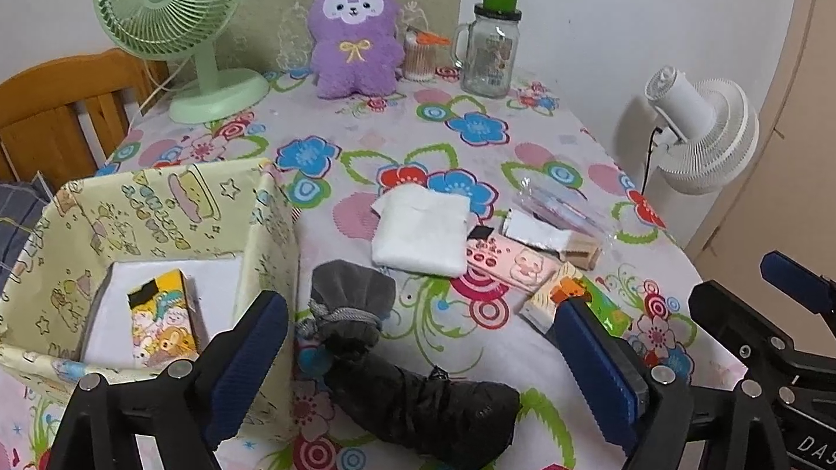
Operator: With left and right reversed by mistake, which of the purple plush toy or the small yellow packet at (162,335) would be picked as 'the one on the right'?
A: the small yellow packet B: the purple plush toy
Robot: A
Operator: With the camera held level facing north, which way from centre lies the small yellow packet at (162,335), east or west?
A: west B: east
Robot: A
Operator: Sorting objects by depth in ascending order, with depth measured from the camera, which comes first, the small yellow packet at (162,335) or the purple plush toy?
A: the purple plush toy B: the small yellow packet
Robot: B
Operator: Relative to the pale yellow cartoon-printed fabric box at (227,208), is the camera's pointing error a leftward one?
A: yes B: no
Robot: B
